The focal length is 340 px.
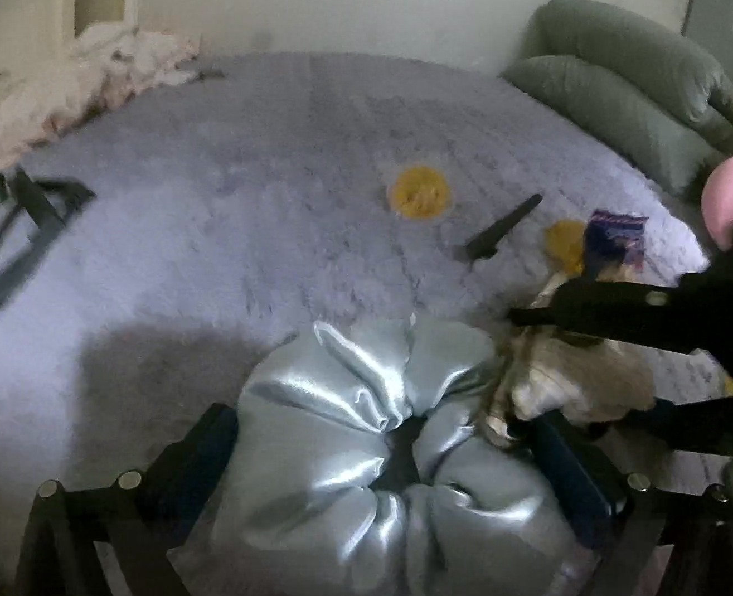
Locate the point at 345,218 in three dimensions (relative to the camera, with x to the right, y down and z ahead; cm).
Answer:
(-1.4, -5.2, 22.3)

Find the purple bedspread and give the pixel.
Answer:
(221,238)

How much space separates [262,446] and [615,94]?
2.794 feet

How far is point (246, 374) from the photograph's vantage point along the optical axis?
0.142 meters

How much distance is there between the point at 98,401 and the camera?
0.393ft

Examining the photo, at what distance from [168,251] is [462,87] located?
0.676 m

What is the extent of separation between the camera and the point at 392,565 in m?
0.078

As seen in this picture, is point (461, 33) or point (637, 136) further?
point (461, 33)

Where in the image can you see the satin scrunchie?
(388, 473)

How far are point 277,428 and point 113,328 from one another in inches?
4.61

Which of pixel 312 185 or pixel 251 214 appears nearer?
pixel 251 214

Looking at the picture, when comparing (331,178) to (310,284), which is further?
(331,178)

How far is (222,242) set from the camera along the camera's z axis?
0.641 feet

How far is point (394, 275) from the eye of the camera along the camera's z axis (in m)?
0.194

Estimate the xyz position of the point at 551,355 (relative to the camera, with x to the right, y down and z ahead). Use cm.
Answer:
(6.5, 2.0, 10.7)

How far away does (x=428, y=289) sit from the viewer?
0.622 feet

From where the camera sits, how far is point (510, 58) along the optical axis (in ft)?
2.642

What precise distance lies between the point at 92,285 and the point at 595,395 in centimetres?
25.8

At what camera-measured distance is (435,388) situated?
11.9 cm
